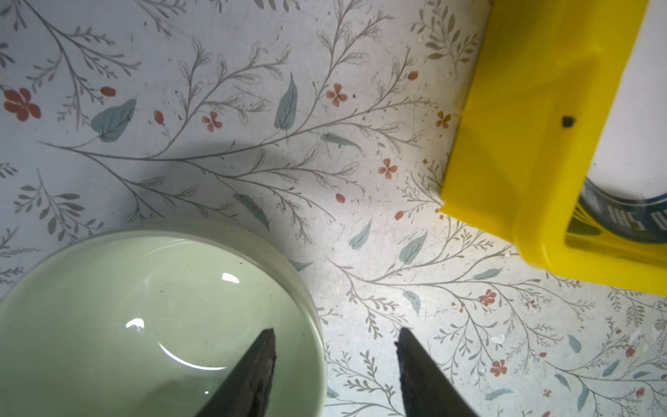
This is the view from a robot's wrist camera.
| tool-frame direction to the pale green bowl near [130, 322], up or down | down |
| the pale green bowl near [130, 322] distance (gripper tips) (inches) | 6.2 |
